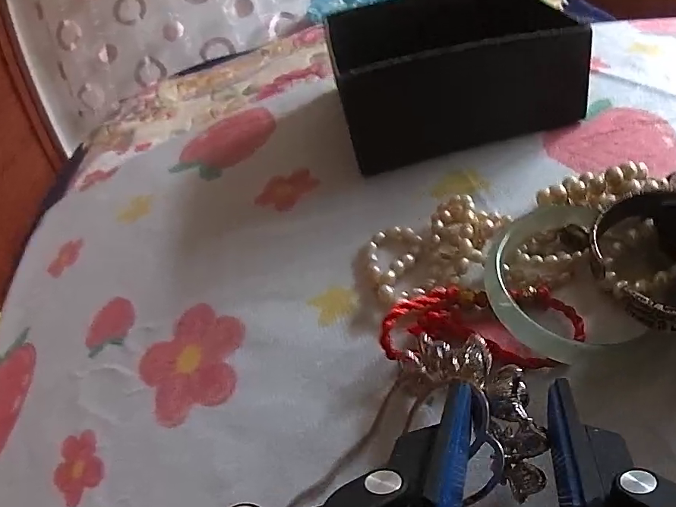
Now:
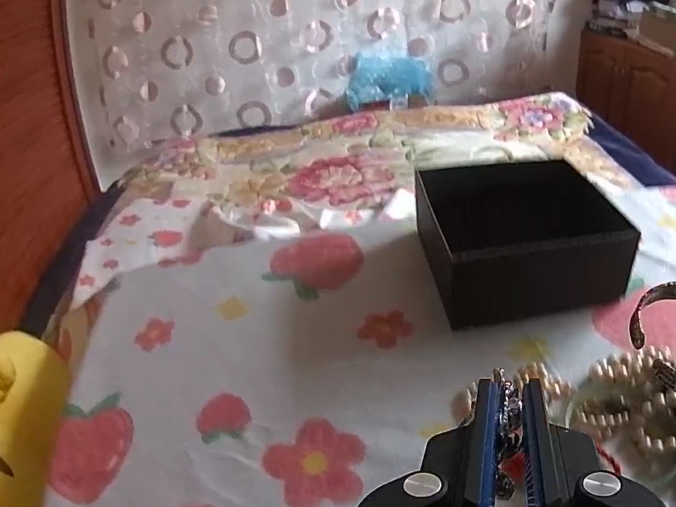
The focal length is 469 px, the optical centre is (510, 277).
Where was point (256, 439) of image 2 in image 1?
[136, 343]
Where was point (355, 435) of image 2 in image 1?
[236, 317]
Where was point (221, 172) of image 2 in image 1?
[182, 109]
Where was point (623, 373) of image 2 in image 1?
[583, 195]
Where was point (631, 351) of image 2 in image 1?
[595, 171]
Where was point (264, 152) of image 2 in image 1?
[225, 79]
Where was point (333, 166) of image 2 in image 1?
[296, 78]
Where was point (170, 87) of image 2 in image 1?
[129, 44]
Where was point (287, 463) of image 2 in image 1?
[162, 365]
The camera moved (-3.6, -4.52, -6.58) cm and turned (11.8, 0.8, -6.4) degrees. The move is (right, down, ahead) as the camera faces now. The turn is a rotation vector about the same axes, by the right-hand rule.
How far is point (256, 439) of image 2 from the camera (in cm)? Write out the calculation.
Match in image 1: (136, 343)
Lens distortion: too large to triangulate
Depth ≈ 21.2 cm
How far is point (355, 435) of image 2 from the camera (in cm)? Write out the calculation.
Match in image 1: (236, 317)
Lens distortion: too large to triangulate
Depth ≈ 22.4 cm
